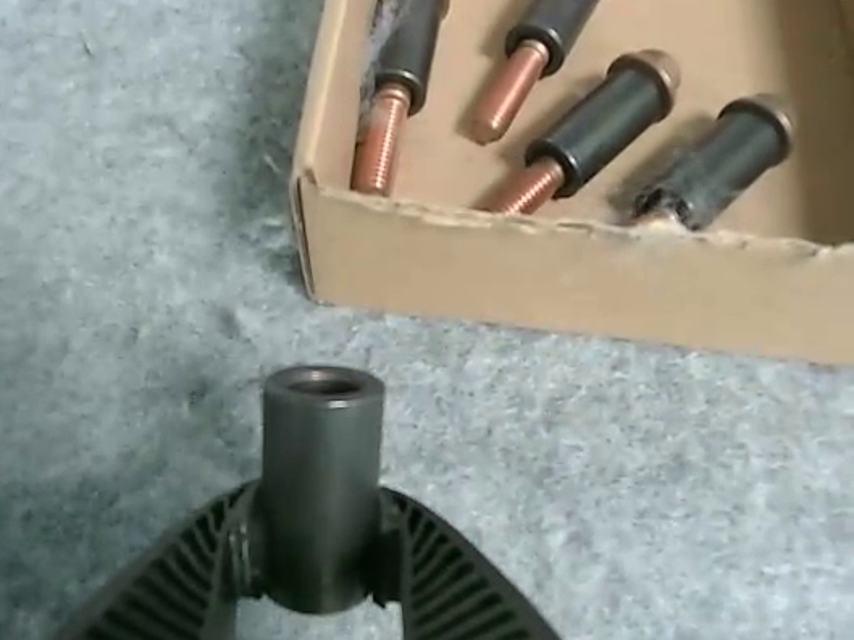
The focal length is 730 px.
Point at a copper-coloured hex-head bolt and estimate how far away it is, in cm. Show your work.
Pixel: (540, 42)
Opposite edges: (507, 35), (558, 68)
Size in the image = sqrt((558 - 507)^2 + (68 - 35)^2) = 61 px
True size ≈ 1.7 cm
Depth = focal length * true size / size in the image = 730 * 1.7 / 61 = 20.3 cm
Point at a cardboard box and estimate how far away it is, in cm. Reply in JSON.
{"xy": [762, 285], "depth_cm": 14.6}
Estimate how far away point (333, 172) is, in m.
0.16
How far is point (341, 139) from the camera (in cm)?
16.7
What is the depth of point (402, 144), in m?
0.20
